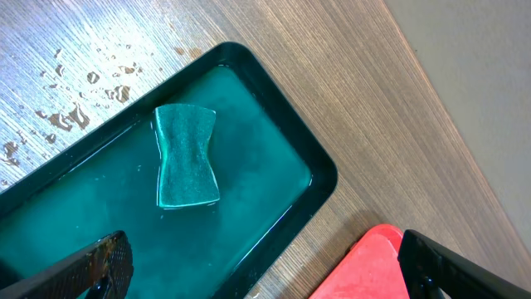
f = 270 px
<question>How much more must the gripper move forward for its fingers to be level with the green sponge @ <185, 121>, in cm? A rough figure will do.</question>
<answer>The green sponge @ <185, 121>: 15 centimeters.</answer>
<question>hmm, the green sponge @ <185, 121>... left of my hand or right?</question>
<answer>Left, that's it.</answer>
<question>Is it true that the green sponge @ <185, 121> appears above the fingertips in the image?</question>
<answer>Yes.</answer>
